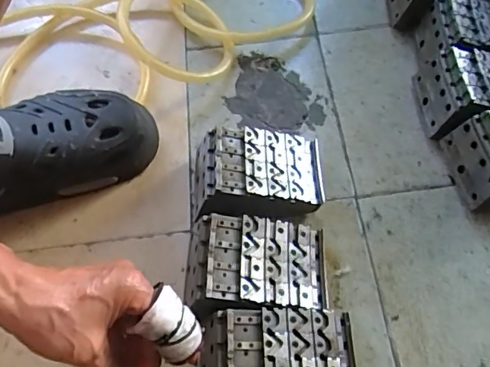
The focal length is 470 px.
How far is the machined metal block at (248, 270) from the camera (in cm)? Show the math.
Edges: (186, 266), (325, 265)
Real size ≈ 13.1 cm
Apparent size = √((325 − 186)² + (266 − 265)²) = 139 px
Depth = focal length × real size ÷ apparent size = 470 × 13.1 ÷ 139 = 44.3 cm
